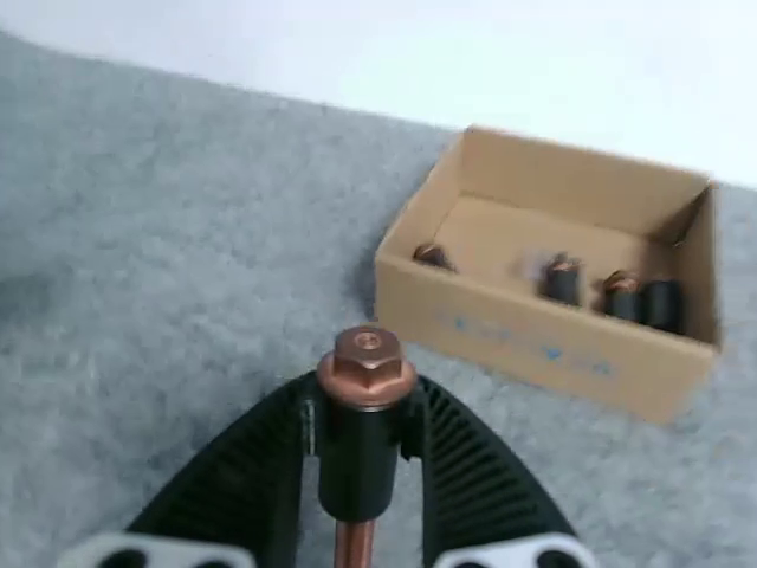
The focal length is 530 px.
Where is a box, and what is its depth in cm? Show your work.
Location: (532, 343)
Opposite edges: (402, 210), (718, 310)
Size in pixels = √((718 - 402)² + (310 - 210)²) = 331 px
Actual size ≈ 15.1 cm
Depth = focal length × actual size / size in pixels = 530 × 15.1 / 331 = 24.2 cm
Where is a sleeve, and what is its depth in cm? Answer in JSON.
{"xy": [356, 456], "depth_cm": 11.7}
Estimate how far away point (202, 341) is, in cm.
27.0
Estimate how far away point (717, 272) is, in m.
0.253
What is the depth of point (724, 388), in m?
0.258
